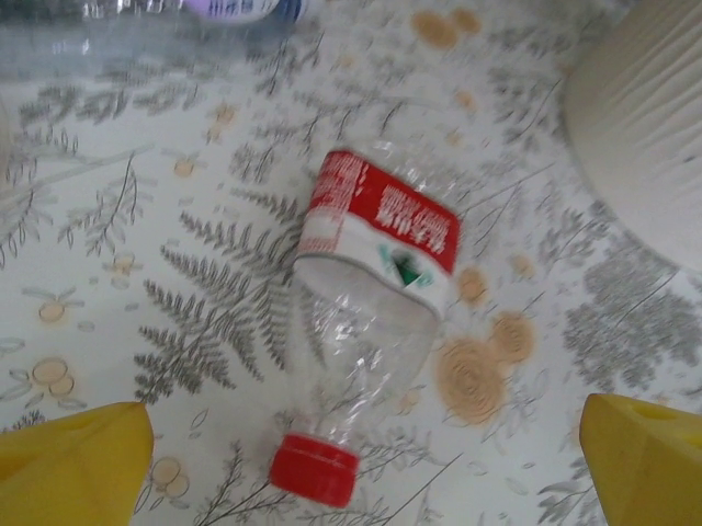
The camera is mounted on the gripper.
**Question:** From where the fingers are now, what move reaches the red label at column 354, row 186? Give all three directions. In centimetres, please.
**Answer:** 0.2 cm left, 1.6 cm up and 13.0 cm forward

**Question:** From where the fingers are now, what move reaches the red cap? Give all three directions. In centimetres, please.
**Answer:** 1.7 cm left, 5.8 cm down and 3.4 cm forward

